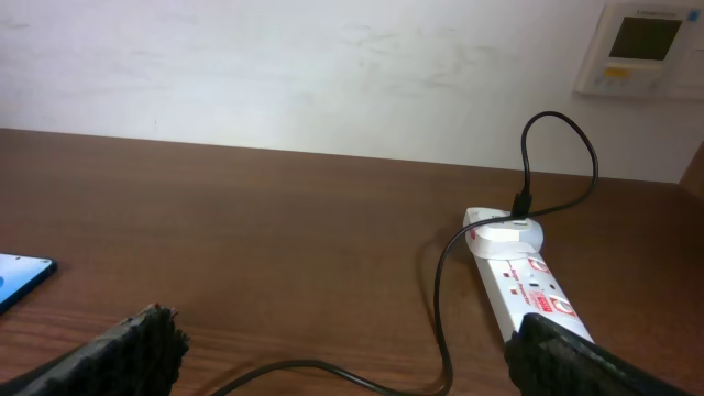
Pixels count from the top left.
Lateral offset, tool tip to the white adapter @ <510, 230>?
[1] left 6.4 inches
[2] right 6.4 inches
2
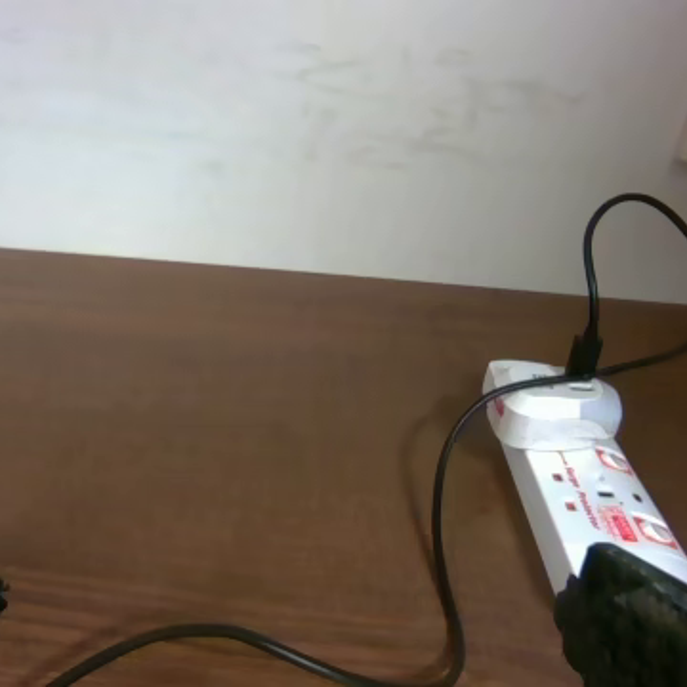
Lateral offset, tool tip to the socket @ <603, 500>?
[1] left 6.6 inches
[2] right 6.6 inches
2
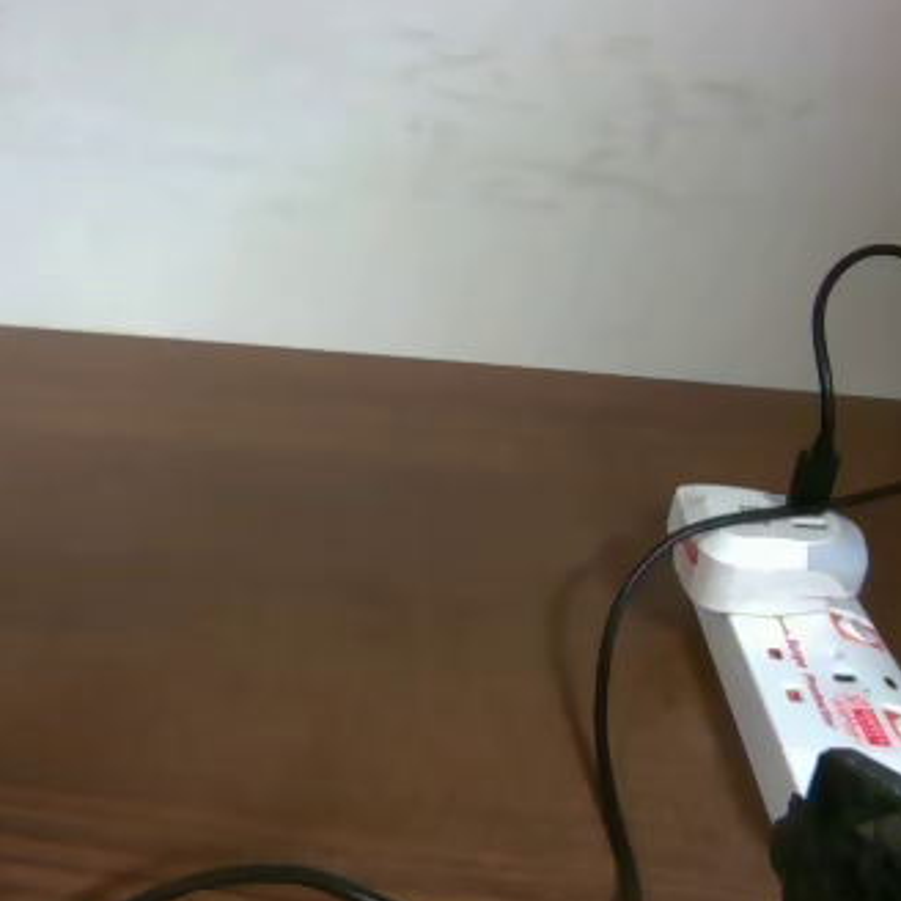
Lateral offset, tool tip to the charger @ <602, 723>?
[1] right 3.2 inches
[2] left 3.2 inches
1
